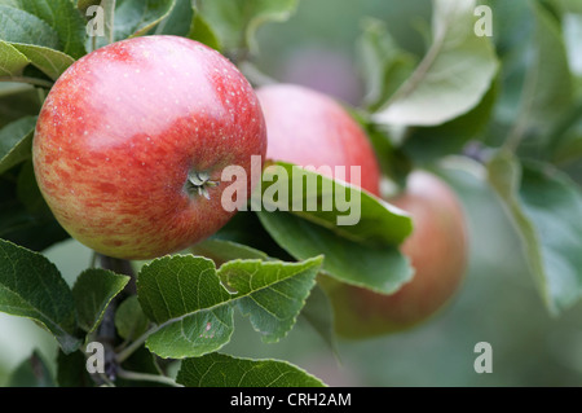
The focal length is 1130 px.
Query: What is the depth value of point (243, 299)? In centimetres, please.
Result: 37.2 centimeters.
Query: Measure the straight-line distance from the green leaf at (212, 304) to the ripe apple at (146, 145). In centimetres, please.
Result: 5.9 centimeters.
Query: Quick one: the ripe apple at (146, 145) or point (144, 7), which is farther out from the camera?
Result: Point (144, 7).
